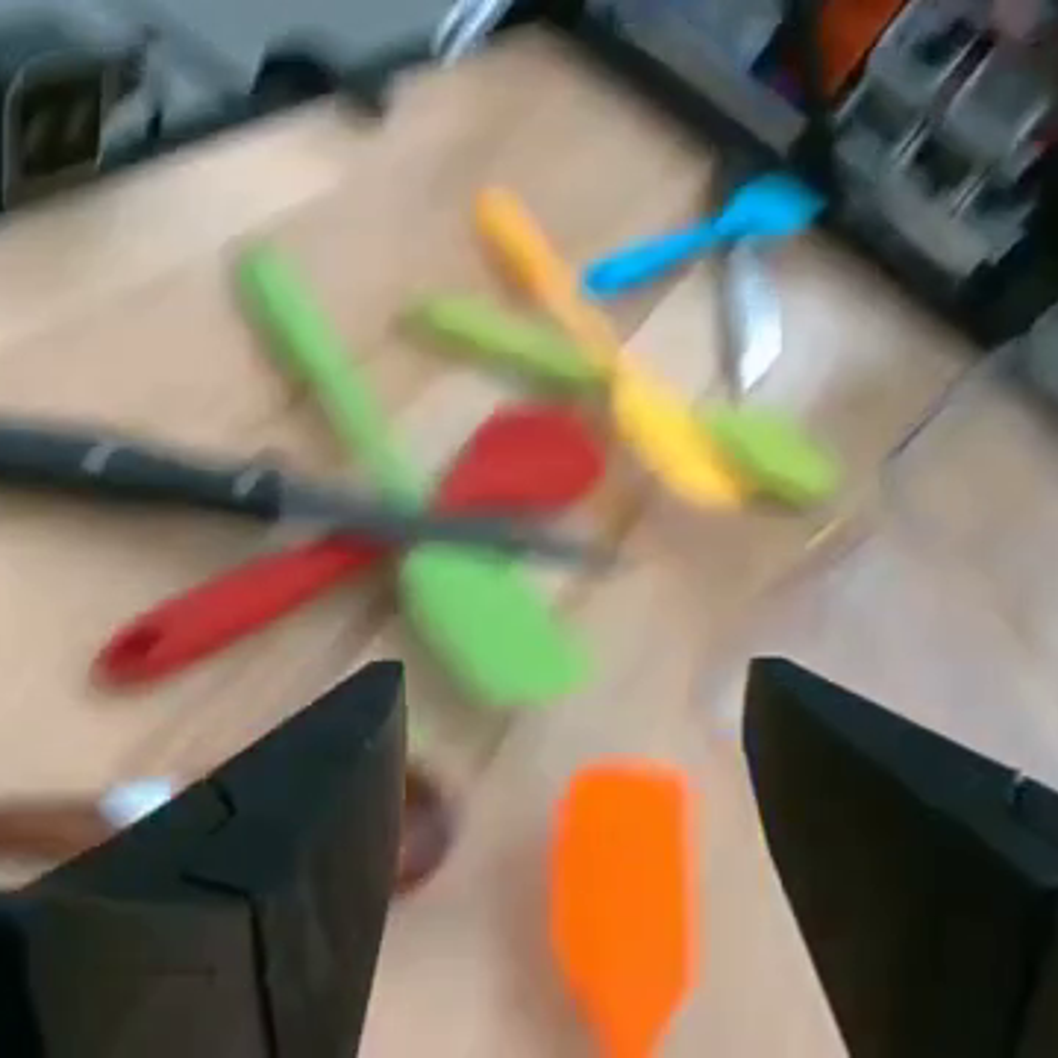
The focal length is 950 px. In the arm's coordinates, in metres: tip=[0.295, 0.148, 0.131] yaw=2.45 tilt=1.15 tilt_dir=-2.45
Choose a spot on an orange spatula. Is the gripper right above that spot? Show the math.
Orange spatula: pixel (624, 886)
Where the gripper would land: (275, 1027)
Gap right in the picture ≈ 0.076 m
Gap up in the picture ≈ 0.035 m
Picture right, in the arm's axes = (cos(yaw), sin(yaw)) = (cos(2.45), sin(2.45)) = (-0.770, 0.638)
Picture up, in the arm's axes = (-sin(yaw), cos(yaw)) = (-0.638, -0.770)
Move = gap right × picture right + gap up × picture up = 0.076 × (-0.770, 0.638) + 0.035 × (-0.638, -0.770) = (-0.081, 0.022) m
Target = tip + move = (0.295, 0.148) + (-0.081, 0.022) = (0.214, 0.170) m
Length of the move = √((-0.081)² + 0.022²) = 0.084 m
Lined up (within 0.02 m)? 0.084 ≥ 0.02, so no
